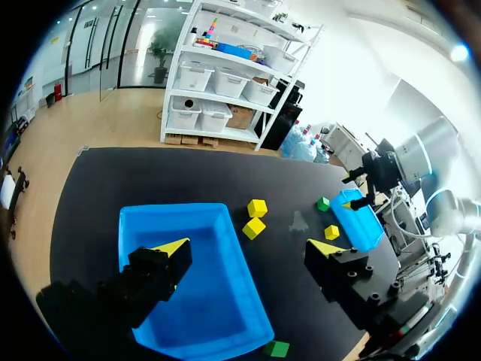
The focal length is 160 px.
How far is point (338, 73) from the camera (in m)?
1.885
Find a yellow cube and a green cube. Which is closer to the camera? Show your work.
Yellow cube: at (254, 226), depth ≈ 30.0 cm
Green cube: at (323, 203), depth ≈ 44.6 cm
Depths: 30.0 < 44.6
Closer to the camera: yellow cube
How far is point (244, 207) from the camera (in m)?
0.356
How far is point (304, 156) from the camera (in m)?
1.717
